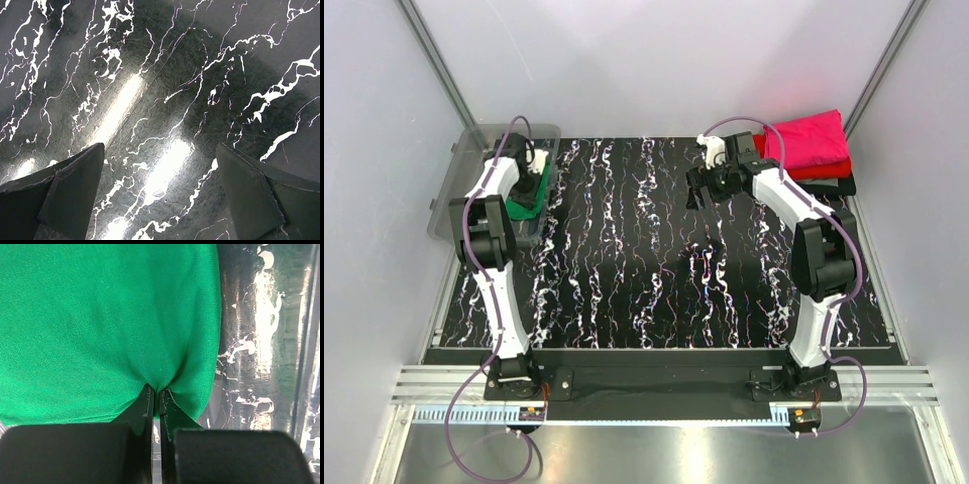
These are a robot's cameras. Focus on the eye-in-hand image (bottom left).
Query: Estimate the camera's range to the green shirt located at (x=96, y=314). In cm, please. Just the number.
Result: 12.5
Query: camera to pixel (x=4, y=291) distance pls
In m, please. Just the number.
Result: 0.120
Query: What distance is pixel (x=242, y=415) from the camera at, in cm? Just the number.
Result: 17.0
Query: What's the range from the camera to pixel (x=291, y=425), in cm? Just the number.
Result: 16.8
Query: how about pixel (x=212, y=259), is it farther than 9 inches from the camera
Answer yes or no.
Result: no
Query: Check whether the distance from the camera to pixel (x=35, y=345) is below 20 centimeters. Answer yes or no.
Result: yes
